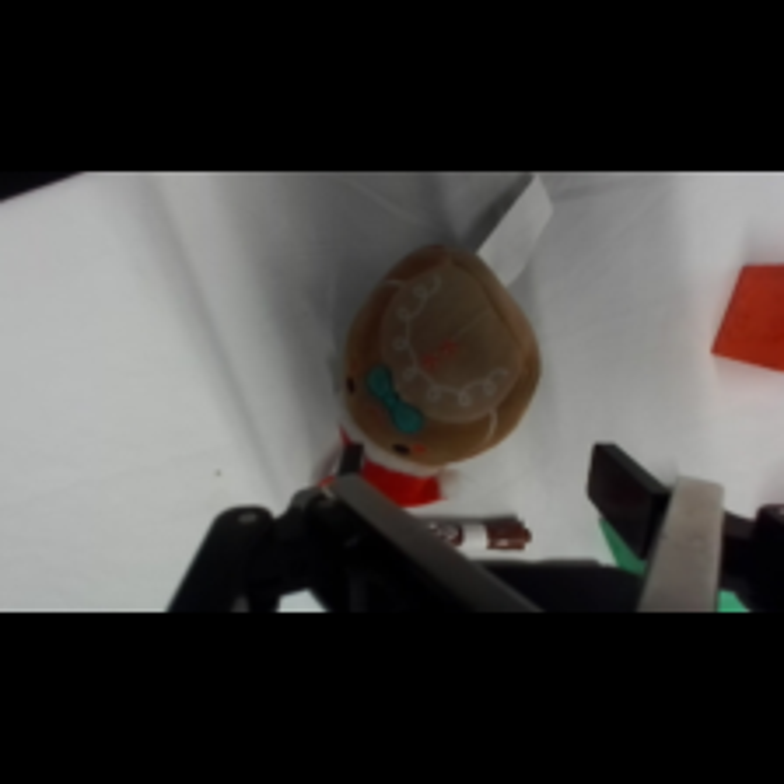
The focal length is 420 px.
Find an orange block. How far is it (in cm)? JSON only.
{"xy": [754, 330], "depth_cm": 24.2}
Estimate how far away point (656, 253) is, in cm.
25.1
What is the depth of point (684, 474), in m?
0.287
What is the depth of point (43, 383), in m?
0.257
